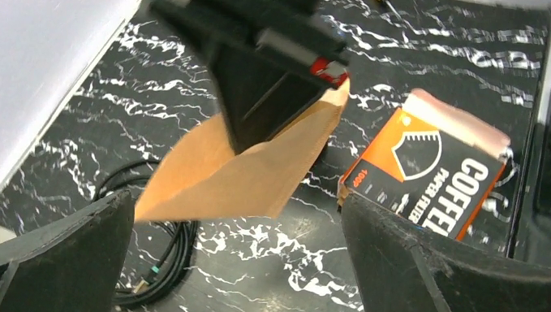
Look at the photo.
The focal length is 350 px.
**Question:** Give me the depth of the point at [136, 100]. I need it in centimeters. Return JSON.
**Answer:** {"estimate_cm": 59.3}

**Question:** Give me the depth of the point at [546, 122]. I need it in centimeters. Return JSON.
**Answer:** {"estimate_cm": 50.2}

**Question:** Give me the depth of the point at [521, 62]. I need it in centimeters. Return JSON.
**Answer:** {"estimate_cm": 55.1}

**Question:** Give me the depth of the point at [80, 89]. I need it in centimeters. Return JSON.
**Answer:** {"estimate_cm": 61.8}

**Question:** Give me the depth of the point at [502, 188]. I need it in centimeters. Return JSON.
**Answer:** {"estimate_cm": 46.7}

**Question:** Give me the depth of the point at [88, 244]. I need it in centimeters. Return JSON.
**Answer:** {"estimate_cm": 10.1}

